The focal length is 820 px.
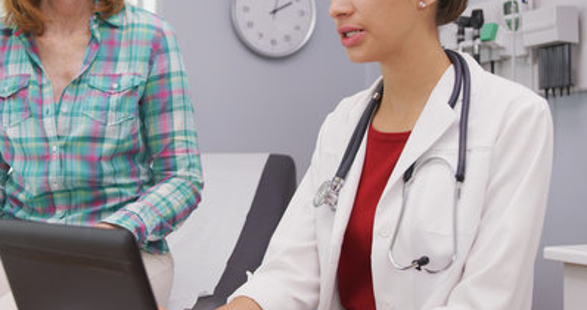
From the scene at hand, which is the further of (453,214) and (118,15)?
(118,15)

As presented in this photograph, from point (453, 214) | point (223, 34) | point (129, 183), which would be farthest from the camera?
point (223, 34)

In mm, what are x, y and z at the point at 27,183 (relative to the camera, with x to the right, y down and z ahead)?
(-506, 56, 1527)

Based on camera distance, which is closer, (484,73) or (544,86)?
(484,73)

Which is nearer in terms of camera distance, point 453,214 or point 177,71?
point 453,214

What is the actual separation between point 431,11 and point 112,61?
629mm

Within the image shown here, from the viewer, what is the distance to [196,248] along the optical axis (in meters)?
1.93

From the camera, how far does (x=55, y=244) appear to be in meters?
0.82

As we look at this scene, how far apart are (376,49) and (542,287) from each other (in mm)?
1577

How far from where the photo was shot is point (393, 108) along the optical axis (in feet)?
4.26

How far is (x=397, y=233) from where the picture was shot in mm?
1163

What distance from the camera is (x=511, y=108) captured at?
1150mm

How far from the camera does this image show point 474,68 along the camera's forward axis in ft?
4.08

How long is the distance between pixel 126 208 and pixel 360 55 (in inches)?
21.2

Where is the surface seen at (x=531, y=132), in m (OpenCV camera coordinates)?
(0.32, -0.03, 1.12)

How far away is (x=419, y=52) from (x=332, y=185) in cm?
24

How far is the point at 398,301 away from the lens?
1.15 m

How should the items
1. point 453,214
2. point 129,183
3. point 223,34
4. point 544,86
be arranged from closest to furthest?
point 453,214 < point 129,183 < point 544,86 < point 223,34

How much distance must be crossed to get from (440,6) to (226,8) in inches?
84.3

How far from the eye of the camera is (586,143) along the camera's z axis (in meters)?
2.44

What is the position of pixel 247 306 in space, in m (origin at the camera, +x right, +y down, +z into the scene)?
(-0.07, 0.22, 1.20)

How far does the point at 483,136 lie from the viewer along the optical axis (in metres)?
1.14

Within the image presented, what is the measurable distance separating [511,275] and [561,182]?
1553 mm
